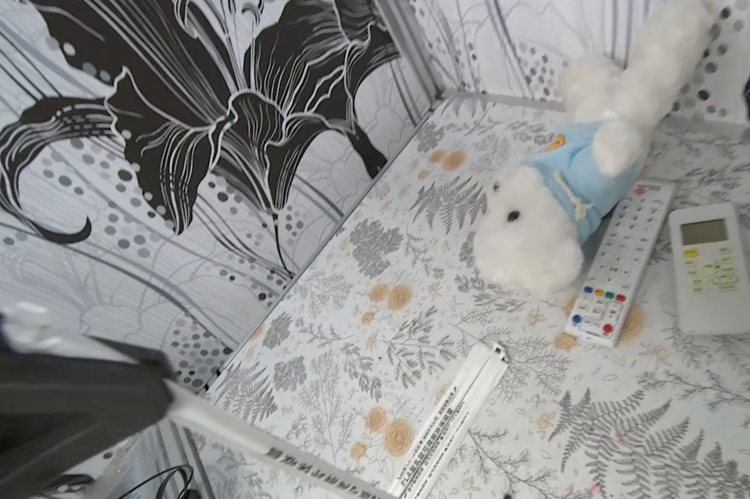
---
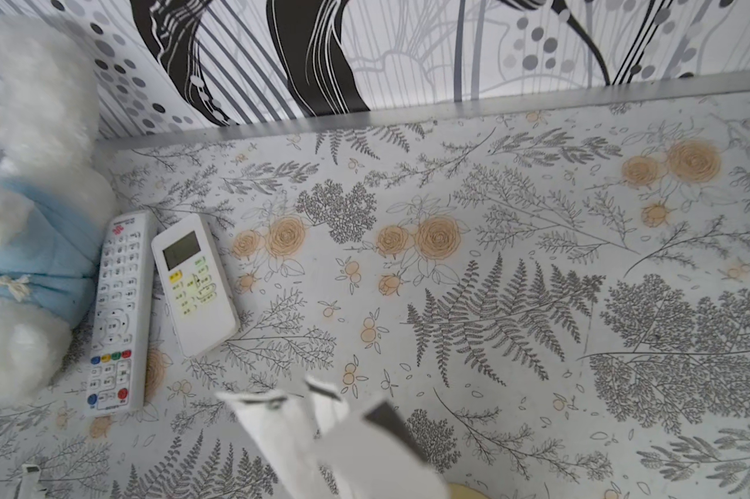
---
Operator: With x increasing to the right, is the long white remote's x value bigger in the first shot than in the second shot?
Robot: Yes
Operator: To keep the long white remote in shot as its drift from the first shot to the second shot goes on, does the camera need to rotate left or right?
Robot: Left
